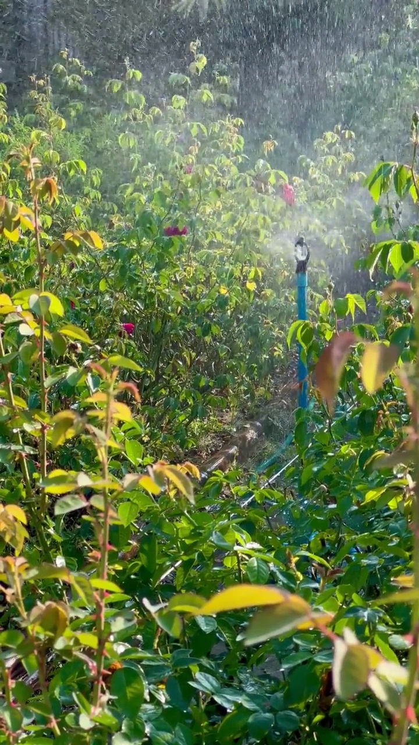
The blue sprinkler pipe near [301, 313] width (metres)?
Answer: 0.02
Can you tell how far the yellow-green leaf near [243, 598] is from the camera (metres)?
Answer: 0.66
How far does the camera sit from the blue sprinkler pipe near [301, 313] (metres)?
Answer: 3.55
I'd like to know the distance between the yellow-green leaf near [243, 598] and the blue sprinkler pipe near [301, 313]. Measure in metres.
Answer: 2.93
